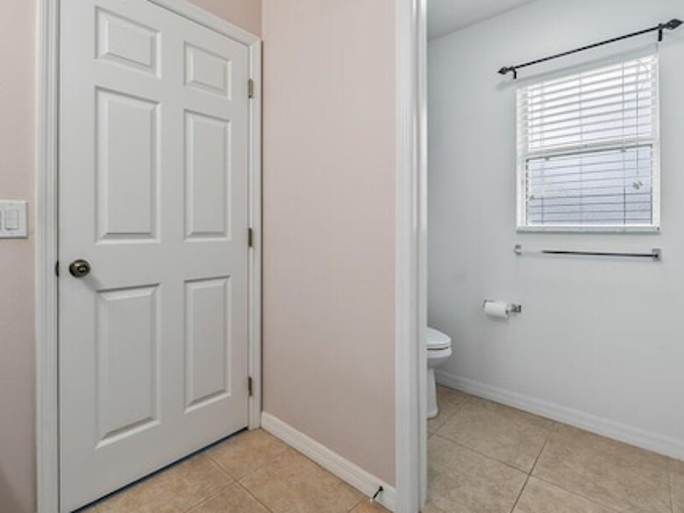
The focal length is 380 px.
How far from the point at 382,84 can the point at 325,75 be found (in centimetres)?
33

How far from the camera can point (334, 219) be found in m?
1.66

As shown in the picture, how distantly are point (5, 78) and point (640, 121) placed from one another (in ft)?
8.84

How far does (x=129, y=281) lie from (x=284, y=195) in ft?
2.57

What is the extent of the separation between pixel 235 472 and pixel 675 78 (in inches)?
106

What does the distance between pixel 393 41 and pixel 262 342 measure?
5.07 feet

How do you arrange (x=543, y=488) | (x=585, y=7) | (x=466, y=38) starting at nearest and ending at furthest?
(x=543, y=488)
(x=585, y=7)
(x=466, y=38)

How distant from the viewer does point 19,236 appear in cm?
122

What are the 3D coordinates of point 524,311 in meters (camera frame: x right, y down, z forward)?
(1.06, 0.31, 2.33)

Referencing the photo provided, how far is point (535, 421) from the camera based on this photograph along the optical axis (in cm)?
224

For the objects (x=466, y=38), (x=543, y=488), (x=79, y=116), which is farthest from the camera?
(x=466, y=38)

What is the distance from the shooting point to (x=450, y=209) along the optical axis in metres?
2.60

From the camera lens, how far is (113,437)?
1.51 m

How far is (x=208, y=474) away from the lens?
5.51 feet

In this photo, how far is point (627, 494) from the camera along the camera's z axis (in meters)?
1.67

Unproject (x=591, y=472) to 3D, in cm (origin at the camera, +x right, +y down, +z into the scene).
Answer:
(108, 93, 180)

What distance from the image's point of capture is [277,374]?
1.98m

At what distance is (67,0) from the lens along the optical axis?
1.25 m

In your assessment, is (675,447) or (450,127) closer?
(675,447)

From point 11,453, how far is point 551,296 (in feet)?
8.22

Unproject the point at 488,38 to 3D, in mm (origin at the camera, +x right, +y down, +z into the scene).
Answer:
(906, -1364, 2336)

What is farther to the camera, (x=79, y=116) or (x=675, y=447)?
(x=675, y=447)
